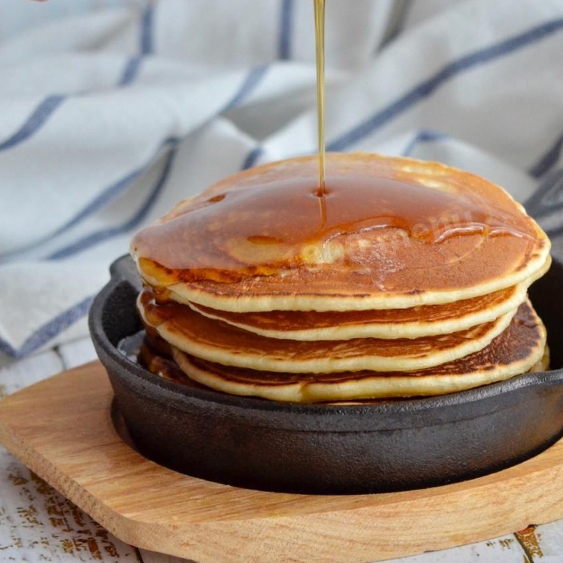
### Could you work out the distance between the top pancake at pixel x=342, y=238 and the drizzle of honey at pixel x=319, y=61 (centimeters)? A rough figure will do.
7 centimetres.

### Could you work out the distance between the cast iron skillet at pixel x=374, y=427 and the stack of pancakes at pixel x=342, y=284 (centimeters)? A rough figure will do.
4 centimetres.

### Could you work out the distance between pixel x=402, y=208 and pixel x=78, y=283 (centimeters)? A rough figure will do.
18 centimetres.

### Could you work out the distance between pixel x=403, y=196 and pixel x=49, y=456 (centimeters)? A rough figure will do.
13 centimetres.

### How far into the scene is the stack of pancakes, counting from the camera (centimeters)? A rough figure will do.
49 centimetres.

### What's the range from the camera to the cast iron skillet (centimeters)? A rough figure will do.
48 centimetres.

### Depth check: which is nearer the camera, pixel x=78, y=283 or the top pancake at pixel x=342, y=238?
The top pancake at pixel x=342, y=238.

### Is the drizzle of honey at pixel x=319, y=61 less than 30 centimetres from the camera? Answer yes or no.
No.

